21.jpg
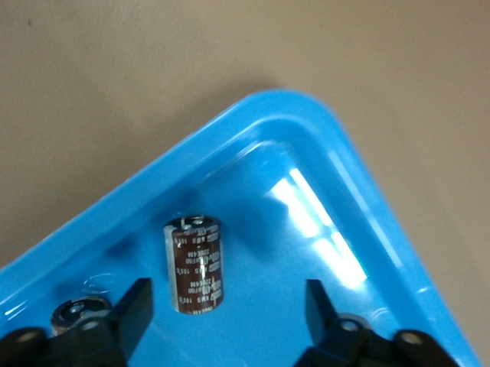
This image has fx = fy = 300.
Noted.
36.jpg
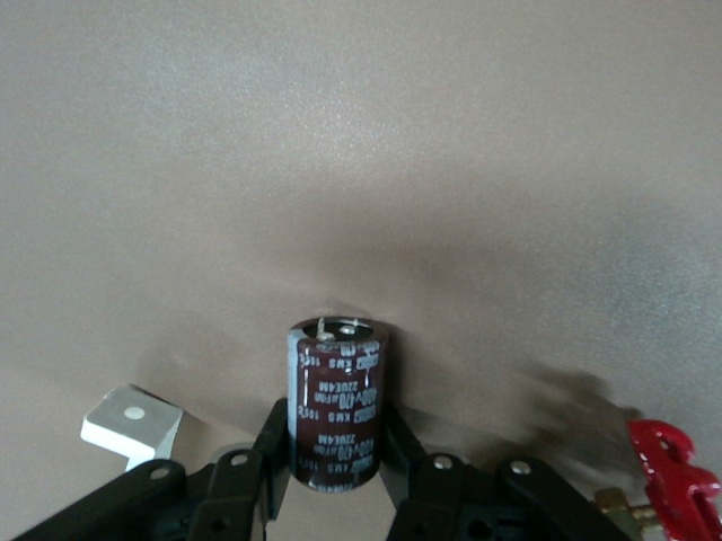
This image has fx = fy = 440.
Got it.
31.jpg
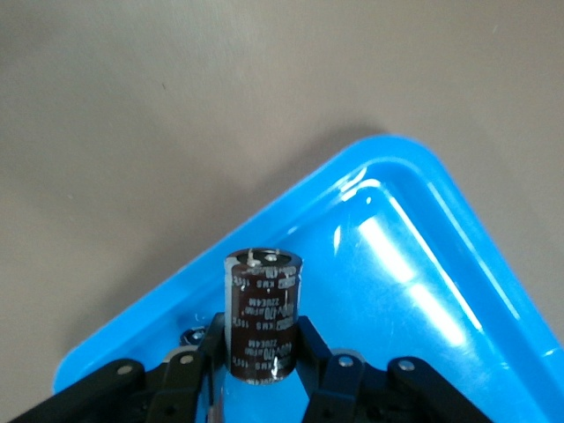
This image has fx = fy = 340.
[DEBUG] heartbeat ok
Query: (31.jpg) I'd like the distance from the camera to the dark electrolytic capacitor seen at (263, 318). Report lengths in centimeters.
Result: 12 centimetres
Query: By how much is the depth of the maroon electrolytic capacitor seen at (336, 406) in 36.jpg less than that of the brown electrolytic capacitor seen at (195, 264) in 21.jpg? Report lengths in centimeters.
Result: 2 centimetres
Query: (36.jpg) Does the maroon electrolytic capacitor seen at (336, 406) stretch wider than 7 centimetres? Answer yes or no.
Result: no
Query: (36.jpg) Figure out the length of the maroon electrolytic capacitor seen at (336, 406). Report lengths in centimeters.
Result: 5 centimetres
